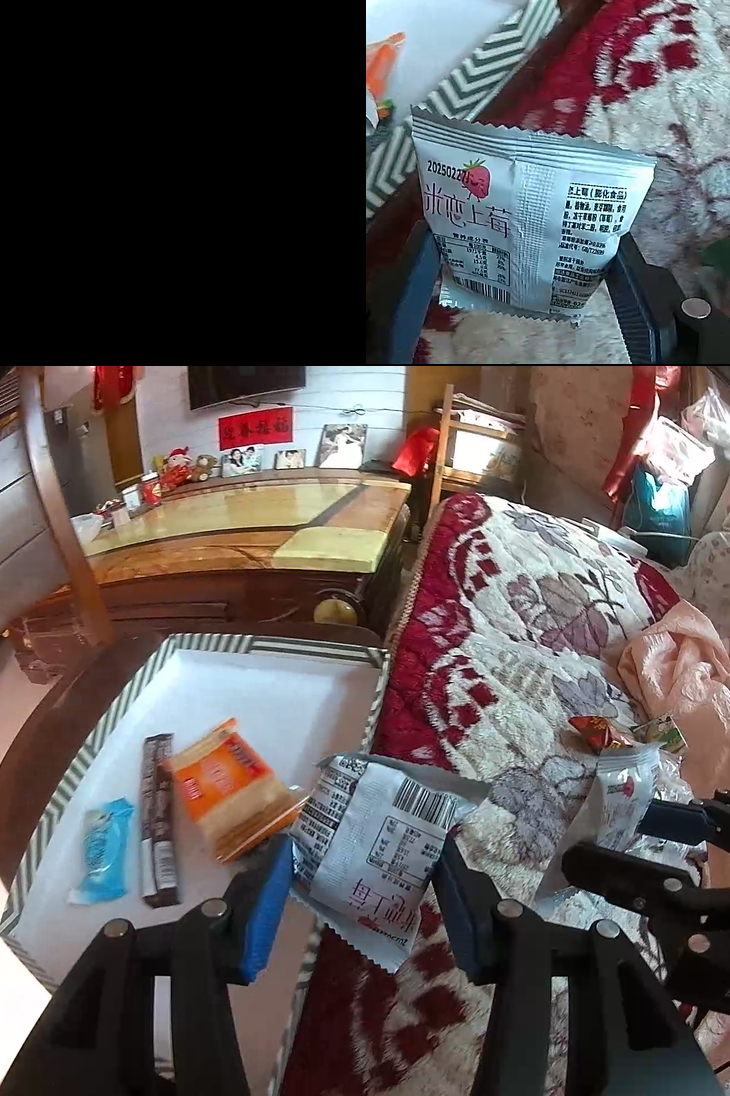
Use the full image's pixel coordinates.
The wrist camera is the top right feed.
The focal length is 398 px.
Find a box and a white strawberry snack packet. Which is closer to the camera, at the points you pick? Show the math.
Box: pixel (498, 65), depth: about 26.6 cm
White strawberry snack packet: pixel (529, 214), depth: about 10.0 cm
Compare the depths: 10.0 < 26.6
Answer: white strawberry snack packet
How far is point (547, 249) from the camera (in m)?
0.103
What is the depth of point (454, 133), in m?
0.097
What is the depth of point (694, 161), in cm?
22.4
